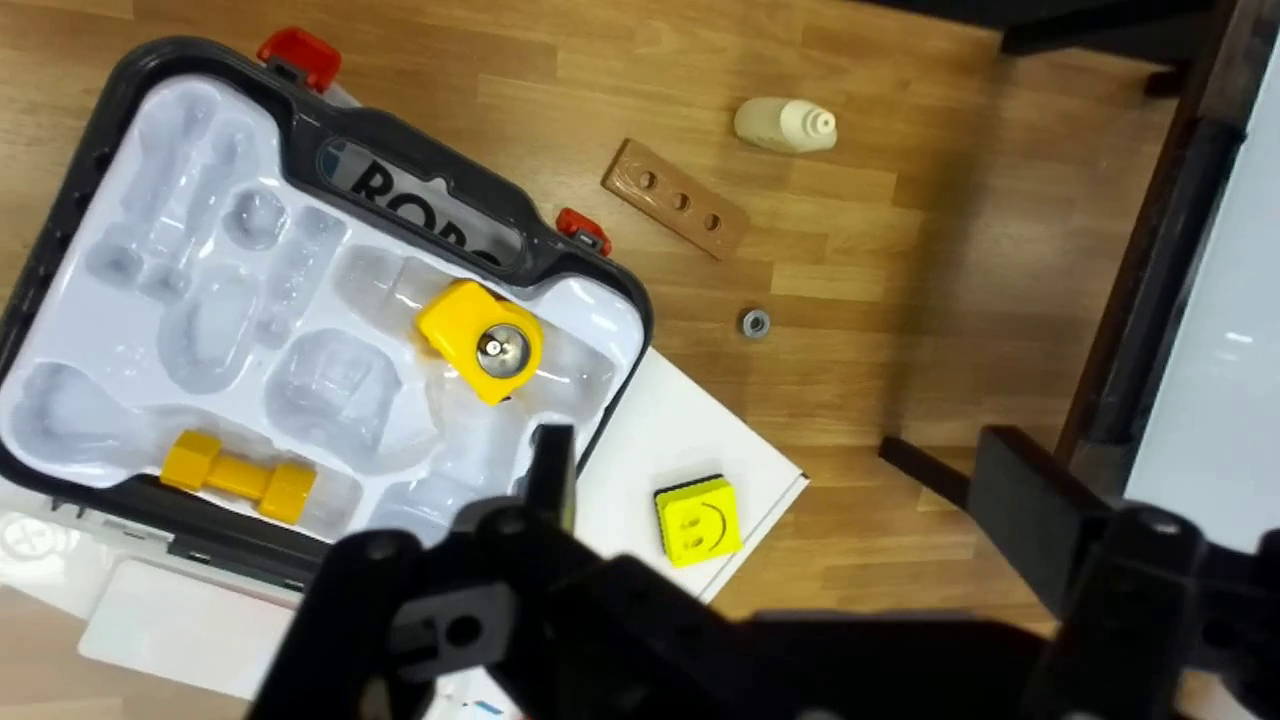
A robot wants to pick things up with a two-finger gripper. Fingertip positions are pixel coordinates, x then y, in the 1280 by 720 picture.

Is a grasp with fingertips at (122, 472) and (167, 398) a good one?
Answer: No

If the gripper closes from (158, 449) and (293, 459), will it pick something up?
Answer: Yes

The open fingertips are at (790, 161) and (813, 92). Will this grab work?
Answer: Yes

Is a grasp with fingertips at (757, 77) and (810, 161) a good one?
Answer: No

